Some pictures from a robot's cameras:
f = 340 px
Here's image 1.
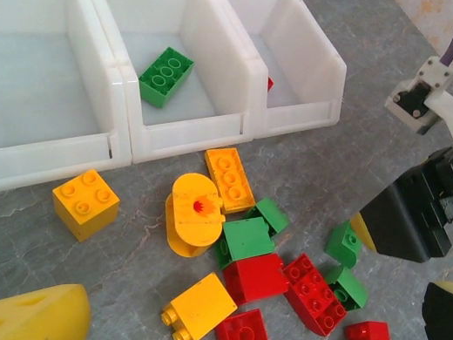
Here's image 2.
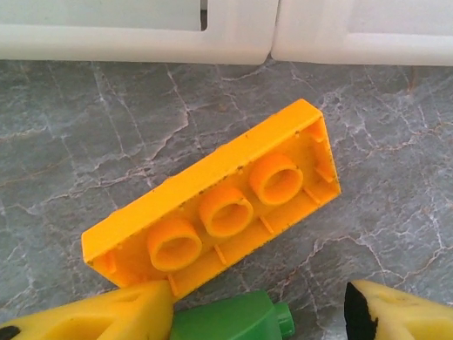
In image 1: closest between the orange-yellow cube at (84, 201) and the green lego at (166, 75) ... The orange-yellow cube
